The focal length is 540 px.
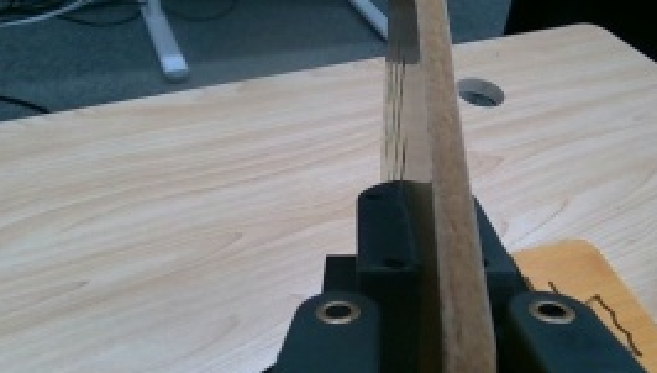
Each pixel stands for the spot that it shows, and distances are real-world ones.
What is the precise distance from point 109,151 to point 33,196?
0.062 m

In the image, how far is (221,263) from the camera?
0.348 m

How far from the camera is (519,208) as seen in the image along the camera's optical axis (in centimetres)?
40.8

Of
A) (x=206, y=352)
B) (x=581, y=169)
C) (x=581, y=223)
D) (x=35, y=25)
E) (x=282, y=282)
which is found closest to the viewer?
(x=206, y=352)

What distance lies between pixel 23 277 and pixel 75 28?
1.560m

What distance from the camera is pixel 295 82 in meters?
0.499

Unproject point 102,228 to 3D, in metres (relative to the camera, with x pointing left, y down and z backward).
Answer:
(0.147, 0.028, -0.359)

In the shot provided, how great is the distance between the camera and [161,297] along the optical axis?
326mm

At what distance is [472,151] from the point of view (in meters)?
0.452

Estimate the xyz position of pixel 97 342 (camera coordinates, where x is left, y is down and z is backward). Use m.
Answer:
(0.128, 0.087, -0.302)

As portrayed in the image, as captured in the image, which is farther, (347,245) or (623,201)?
(623,201)

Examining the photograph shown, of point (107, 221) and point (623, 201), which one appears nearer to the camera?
point (107, 221)

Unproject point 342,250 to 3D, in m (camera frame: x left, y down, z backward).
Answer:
(-0.010, 0.044, -0.364)

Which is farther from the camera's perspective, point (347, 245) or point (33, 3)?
point (33, 3)

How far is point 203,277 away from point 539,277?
219 millimetres

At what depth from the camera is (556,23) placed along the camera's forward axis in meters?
1.318

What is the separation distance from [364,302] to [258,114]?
1.304ft

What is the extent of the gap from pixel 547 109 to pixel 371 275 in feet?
1.586

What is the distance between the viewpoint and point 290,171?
415 millimetres

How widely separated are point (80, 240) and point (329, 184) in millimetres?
174

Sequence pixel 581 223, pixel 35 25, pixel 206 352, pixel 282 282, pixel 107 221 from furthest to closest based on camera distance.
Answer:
pixel 35 25
pixel 581 223
pixel 107 221
pixel 282 282
pixel 206 352

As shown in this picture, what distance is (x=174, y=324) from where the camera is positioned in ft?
1.028

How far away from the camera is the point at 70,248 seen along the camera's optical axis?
0.346 metres
